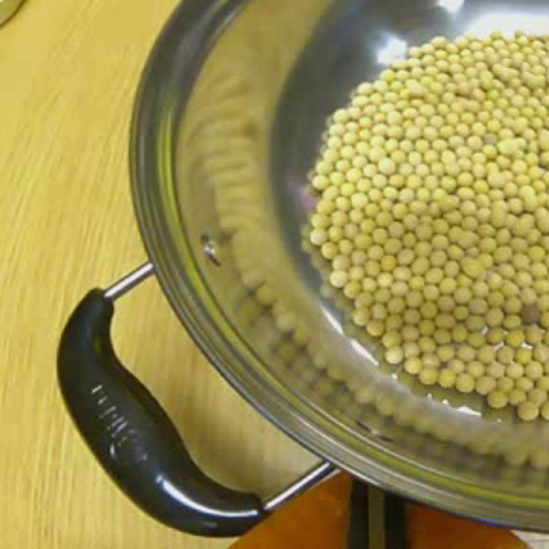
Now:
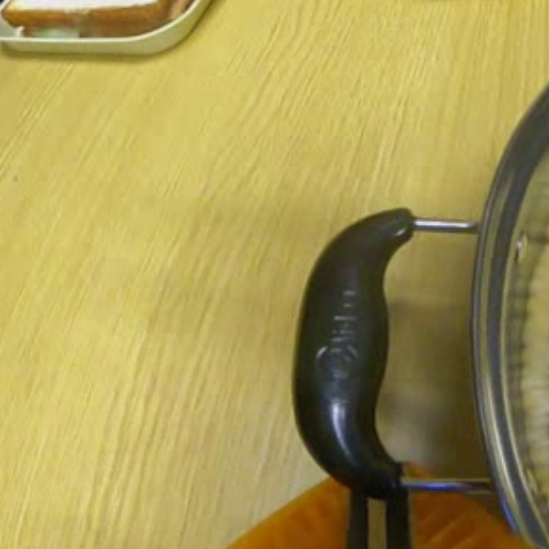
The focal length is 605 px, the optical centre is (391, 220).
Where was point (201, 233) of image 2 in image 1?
[21, 155]
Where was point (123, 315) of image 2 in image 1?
out of view
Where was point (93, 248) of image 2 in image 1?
out of view
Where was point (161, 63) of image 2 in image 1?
out of view
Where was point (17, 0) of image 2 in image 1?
out of view
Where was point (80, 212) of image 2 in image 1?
out of view
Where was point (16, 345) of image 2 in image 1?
out of view
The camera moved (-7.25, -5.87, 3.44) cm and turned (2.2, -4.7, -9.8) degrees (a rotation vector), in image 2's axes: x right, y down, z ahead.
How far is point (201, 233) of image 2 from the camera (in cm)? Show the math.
In image 1: (21, 155)
Lens distortion: too large to triangulate
Estimated depth ~ 22.9 cm
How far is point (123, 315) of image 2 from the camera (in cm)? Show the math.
In image 1: out of view, so can't triangulate
Estimated depth ~ 20.9 cm
